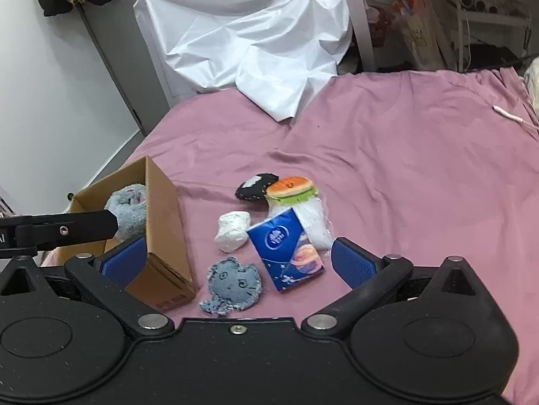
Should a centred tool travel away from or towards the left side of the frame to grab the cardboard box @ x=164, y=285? towards
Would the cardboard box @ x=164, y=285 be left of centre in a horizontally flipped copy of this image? no
